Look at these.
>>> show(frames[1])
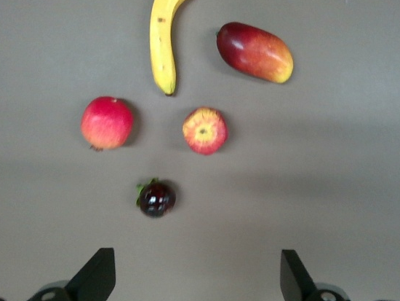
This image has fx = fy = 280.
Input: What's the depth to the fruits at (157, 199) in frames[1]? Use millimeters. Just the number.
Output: 451
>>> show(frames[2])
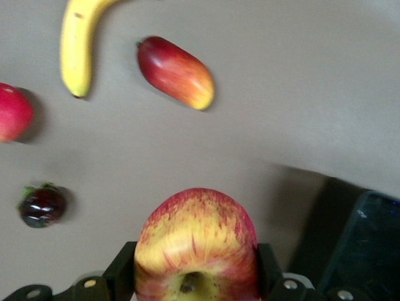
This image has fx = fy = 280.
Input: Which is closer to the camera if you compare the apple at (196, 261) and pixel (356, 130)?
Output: apple at (196, 261)
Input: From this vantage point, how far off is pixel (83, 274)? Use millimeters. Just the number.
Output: 475
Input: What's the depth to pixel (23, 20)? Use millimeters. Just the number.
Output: 415
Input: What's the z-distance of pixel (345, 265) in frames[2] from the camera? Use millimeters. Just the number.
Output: 475
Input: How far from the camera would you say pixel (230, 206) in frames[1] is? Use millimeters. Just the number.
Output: 494
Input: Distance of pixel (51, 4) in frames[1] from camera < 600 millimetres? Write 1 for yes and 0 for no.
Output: 1
